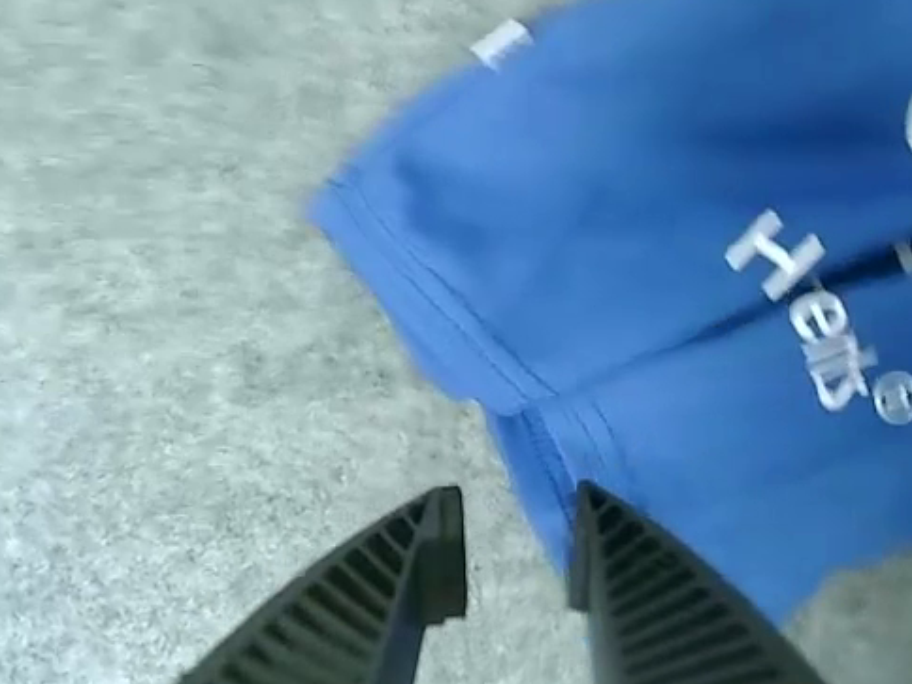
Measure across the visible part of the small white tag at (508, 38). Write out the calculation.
Real span ≈ 1.4 cm
Endpoints: (479, 59), (525, 26)
Span in the image = √((525 - 479)² + (59 - 26)²) = 57 px
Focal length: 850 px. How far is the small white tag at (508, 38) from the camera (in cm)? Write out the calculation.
Distance = focal length × real span / span in the image = 850 × 1.4 / 57 = 20.9 cm
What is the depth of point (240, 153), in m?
0.226
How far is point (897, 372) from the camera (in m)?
0.222
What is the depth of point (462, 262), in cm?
21.4
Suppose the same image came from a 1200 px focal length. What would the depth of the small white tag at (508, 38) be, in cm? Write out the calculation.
Distance = focal length × real span / span in the image = 1200 × 1.4 / 57 = 29.5 cm
